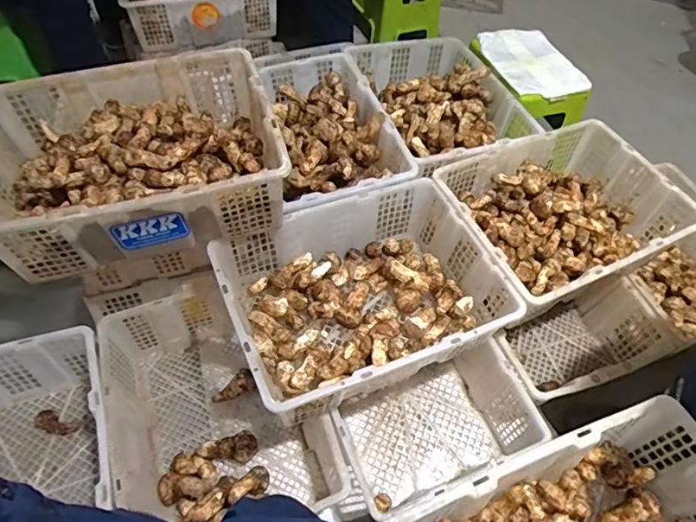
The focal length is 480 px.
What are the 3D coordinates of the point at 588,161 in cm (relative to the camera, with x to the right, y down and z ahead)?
(62.0, -25.7, 122.8)

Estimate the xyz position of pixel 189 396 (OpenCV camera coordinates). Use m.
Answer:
(-0.342, 0.294, 1.052)

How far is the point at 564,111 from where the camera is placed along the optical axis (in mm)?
1343

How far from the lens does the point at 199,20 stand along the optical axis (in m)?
1.538

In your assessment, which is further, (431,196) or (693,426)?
(431,196)

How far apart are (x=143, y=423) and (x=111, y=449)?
7.80 inches

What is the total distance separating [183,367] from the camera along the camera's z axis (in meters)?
1.096

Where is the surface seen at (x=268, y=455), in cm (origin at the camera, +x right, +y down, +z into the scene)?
(-16.2, 39.8, 98.7)

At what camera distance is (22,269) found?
2.515 ft

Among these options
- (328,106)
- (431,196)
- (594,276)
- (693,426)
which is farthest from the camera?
(328,106)

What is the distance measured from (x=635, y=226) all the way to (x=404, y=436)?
71.1 centimetres

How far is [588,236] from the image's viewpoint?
1.010 metres

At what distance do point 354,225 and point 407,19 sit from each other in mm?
1300

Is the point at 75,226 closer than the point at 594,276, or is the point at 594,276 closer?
the point at 75,226

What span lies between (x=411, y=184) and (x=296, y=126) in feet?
1.127

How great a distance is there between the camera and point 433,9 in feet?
6.225

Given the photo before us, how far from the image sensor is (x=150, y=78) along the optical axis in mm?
966

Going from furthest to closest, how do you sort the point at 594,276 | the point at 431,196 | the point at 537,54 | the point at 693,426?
the point at 537,54
the point at 431,196
the point at 594,276
the point at 693,426

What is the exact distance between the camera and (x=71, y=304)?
1.232m

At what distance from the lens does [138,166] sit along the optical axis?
815 millimetres

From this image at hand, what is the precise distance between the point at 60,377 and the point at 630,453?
1.083 meters

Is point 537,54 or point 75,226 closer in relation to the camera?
point 75,226

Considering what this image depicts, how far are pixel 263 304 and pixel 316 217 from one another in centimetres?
20.4
